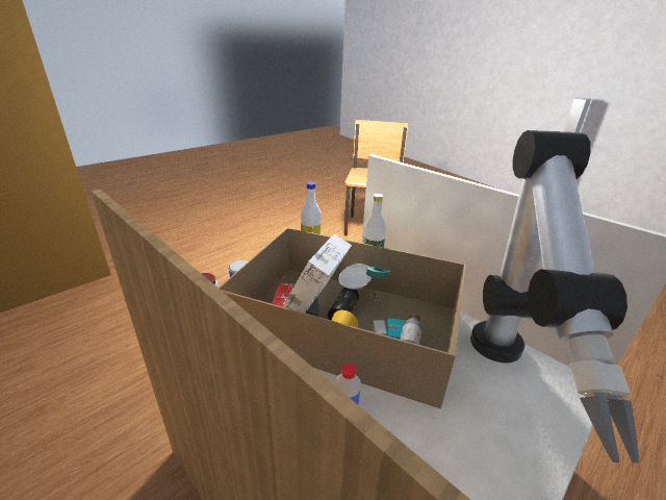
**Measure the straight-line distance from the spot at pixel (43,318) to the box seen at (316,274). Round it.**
About 1.96 m, straight-line.

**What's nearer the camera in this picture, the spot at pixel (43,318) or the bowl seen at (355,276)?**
Going with the bowl seen at (355,276).

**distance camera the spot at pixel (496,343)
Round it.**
Approximately 0.98 m.

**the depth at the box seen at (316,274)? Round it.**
Somewhere near 0.89 m.

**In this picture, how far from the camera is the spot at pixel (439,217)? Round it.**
Looks like 1.41 m.

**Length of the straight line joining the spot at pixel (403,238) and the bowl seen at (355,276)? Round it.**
0.48 m or so.

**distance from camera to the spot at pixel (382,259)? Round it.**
1.18 m, roughly.

